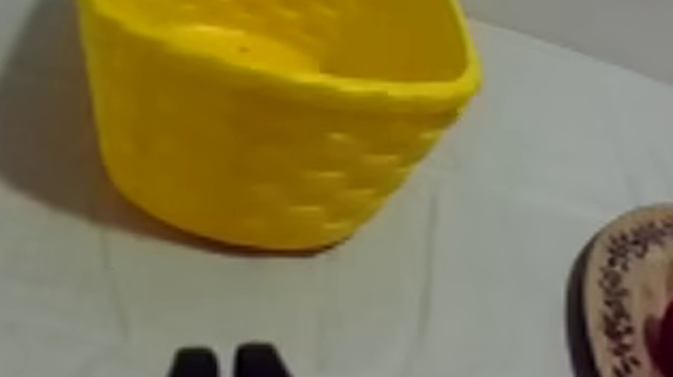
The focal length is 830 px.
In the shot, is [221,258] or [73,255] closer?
[73,255]

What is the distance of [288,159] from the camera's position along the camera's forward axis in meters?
0.359

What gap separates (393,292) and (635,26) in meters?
0.438

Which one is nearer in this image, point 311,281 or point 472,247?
point 311,281

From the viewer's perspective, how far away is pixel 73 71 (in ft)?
1.577

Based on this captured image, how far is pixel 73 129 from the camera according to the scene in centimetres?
44.0

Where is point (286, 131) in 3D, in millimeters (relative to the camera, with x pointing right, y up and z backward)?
(-21, 24, -346)

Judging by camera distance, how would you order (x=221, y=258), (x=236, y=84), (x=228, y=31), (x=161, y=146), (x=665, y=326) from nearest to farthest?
(x=236, y=84) → (x=161, y=146) → (x=221, y=258) → (x=665, y=326) → (x=228, y=31)

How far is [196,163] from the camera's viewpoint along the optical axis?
362 millimetres

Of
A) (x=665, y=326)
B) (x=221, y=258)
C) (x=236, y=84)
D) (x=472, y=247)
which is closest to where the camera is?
(x=236, y=84)

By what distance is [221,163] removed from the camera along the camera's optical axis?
36.0 centimetres

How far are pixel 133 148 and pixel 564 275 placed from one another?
26.6 cm

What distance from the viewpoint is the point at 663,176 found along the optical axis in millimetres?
622

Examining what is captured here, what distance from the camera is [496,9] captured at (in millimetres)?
713

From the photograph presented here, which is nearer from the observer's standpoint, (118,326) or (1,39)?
(118,326)

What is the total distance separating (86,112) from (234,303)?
0.500ft

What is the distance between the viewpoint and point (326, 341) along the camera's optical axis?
15.15 inches

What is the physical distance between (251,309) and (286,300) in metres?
0.019

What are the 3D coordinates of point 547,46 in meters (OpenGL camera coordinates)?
(0.194, 0.128, -0.732)

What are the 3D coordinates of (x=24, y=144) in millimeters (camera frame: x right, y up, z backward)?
(-165, 24, -419)

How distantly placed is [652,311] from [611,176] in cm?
14.9

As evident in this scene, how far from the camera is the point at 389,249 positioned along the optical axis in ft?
1.487

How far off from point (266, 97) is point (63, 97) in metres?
0.182
